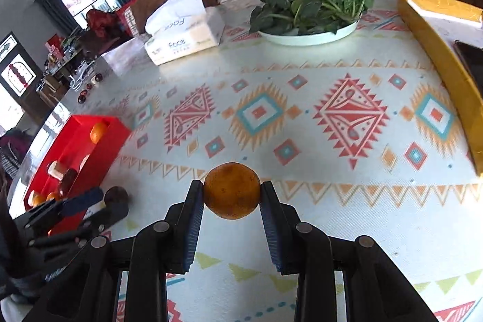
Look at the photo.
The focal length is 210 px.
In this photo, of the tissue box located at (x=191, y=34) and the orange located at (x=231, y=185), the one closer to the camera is the orange.
